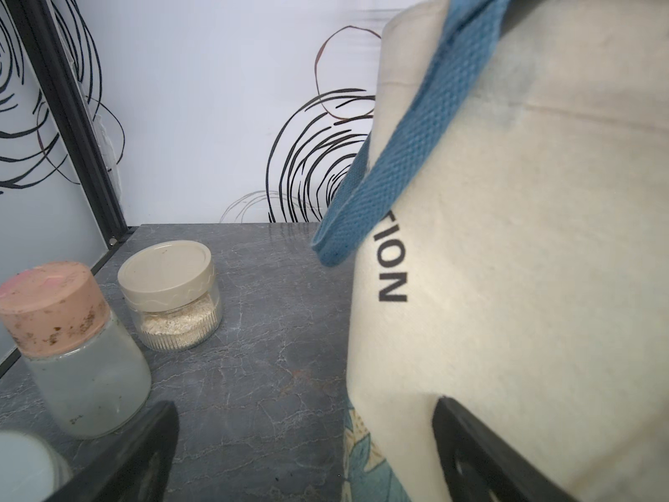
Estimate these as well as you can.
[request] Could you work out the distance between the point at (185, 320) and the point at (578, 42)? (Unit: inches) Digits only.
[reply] 10.7
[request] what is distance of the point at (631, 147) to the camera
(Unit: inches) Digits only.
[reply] 3.1
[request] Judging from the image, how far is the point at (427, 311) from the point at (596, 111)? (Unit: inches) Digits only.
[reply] 2.6
